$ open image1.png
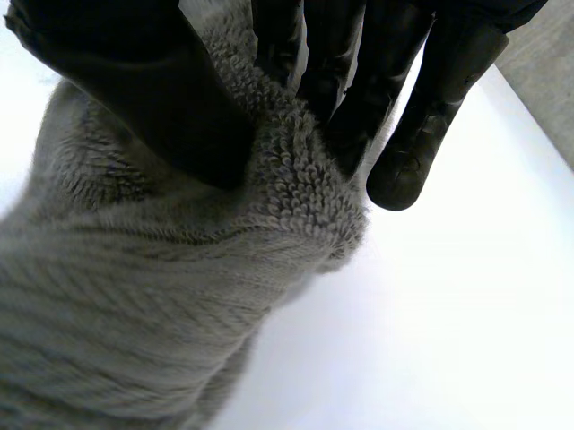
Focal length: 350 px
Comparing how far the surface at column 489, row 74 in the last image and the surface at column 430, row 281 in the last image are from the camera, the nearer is the surface at column 430, row 281 in the last image.
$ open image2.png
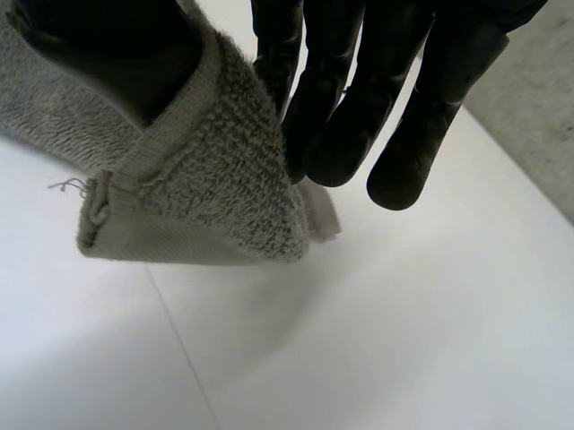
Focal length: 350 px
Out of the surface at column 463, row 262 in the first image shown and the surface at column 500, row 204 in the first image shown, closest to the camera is the surface at column 463, row 262 in the first image shown.
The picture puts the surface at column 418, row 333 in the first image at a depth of 8.0 in.
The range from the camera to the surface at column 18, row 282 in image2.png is 6.6 in.
